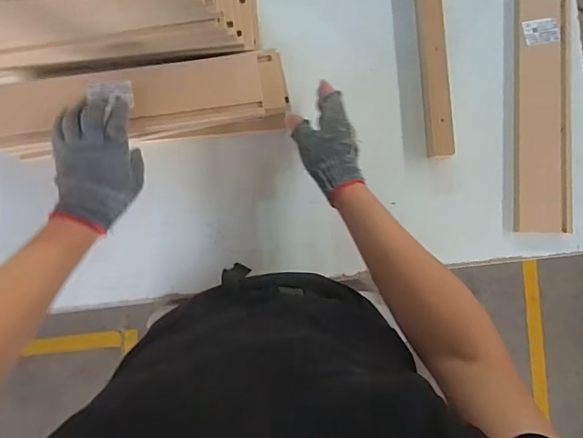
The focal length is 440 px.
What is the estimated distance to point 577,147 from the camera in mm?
675

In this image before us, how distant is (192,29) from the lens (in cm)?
58.4

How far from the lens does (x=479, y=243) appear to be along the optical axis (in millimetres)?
704

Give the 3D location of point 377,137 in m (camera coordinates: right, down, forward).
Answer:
(0.144, -0.137, 0.715)

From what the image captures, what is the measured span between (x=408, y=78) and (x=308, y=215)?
0.278m

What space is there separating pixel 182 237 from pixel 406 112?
406 mm

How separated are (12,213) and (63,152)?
0.285 metres

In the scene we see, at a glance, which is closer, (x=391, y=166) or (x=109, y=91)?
(x=109, y=91)

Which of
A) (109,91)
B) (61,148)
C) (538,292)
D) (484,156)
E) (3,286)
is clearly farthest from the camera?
(538,292)

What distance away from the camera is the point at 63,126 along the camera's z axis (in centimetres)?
55.1

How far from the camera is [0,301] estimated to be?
455 mm

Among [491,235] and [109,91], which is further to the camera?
[491,235]

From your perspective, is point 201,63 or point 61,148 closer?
point 61,148

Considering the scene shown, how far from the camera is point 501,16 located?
2.211 ft

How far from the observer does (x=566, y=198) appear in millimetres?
678

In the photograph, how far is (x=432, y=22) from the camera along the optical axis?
0.647m

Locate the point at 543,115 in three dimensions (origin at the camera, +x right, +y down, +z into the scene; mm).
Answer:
(406, -166, 665)

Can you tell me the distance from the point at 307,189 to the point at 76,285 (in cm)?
36.8

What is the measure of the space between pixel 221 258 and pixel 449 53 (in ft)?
1.661

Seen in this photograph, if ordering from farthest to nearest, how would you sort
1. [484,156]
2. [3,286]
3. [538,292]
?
[538,292], [484,156], [3,286]

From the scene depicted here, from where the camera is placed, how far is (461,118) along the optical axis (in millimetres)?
702

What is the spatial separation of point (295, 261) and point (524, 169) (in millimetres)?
394

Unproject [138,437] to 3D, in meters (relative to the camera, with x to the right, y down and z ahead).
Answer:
(-0.145, 0.207, 0.451)
